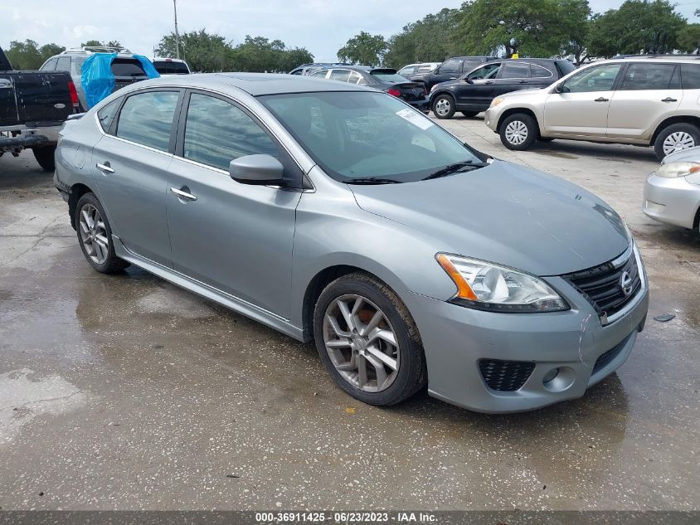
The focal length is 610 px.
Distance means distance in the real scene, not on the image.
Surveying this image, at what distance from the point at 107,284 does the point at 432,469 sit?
131 inches

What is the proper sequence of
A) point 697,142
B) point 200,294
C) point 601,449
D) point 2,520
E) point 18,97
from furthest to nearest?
point 697,142 > point 18,97 > point 200,294 > point 601,449 > point 2,520

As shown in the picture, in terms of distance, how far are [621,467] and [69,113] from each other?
836 centimetres

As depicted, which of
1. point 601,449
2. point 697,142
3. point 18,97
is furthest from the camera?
point 697,142

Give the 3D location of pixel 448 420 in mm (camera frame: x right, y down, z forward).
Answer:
(497, 798, 3078)

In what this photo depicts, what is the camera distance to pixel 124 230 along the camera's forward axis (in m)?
4.51

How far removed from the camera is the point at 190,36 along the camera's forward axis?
69.5m

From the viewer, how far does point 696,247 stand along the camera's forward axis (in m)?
5.97

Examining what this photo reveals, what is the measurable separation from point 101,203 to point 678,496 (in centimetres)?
418

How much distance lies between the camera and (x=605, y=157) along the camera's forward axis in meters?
11.2

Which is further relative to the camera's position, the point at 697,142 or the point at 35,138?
the point at 697,142

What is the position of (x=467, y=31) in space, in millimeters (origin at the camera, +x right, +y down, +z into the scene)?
(10896, -21407, 56463)

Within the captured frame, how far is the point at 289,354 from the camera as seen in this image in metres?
3.76

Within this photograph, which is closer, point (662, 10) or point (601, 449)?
point (601, 449)

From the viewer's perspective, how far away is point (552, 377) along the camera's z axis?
280 centimetres

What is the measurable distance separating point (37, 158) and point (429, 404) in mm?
8795

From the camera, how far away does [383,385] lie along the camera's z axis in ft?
10.1

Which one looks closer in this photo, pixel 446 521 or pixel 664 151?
pixel 446 521

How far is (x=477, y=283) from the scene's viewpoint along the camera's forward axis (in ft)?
8.88

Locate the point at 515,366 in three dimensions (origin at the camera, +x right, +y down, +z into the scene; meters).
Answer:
(0.74, 0.46, 2.72)

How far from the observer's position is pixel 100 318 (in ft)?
14.1

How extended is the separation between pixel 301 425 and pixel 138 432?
31.2 inches

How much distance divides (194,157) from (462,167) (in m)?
1.70
